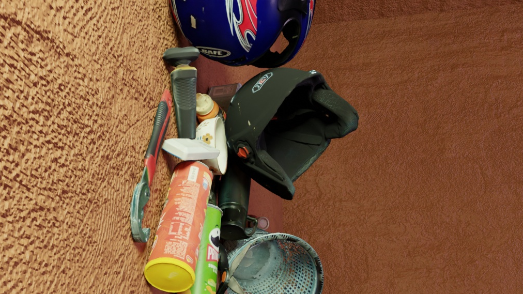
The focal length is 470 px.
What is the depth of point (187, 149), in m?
0.787
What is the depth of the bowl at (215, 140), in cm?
93.2
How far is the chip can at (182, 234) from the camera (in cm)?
73.0
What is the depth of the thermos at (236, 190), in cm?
102.9
